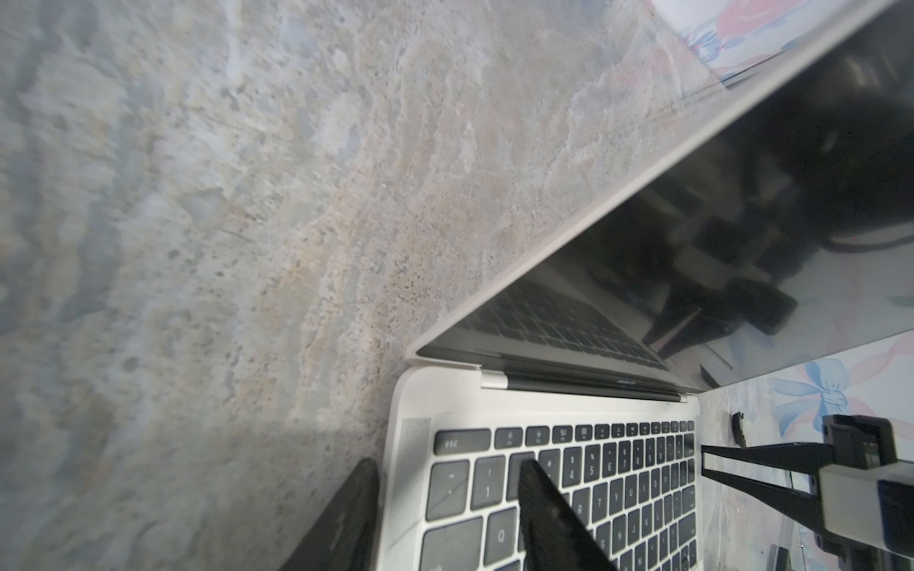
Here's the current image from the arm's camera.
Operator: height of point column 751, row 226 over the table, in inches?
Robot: It's 3.3 inches up.
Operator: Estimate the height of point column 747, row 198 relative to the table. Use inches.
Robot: Its height is 3.3 inches.
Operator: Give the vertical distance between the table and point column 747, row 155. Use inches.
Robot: It's 3.4 inches up.
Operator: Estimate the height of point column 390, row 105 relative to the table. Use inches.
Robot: Its height is 0.0 inches.
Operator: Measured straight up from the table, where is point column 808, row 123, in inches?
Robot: Its height is 3.7 inches.
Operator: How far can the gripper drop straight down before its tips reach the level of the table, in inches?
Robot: The tips are 0.7 inches up.
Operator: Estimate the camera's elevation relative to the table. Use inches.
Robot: The camera is at 3.7 inches.
